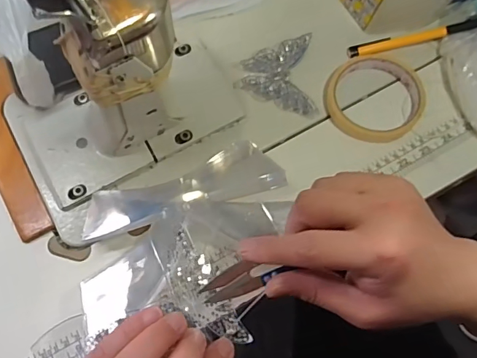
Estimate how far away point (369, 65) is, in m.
0.44
